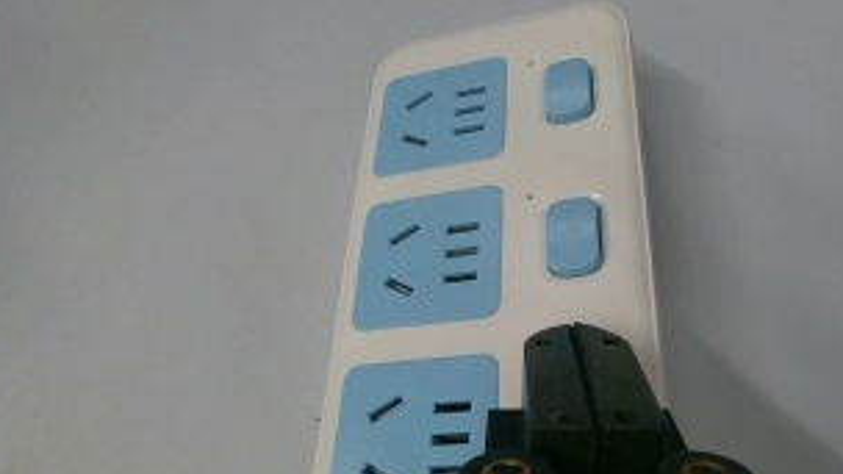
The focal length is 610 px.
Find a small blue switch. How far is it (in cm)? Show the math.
Position in the image: (572, 214)
Endpoints: (547, 237), (600, 237)
Apparent size = 600 - 547 = 53 px
True size ≈ 1.1 cm
Depth = focal length × true size / apparent size = 610 × 1.1 / 53 = 12.7 cm
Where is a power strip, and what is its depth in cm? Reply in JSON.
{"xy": [500, 234], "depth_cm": 13.3}
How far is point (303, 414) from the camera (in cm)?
16.2
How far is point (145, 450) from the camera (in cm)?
17.2
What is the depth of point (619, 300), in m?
0.119
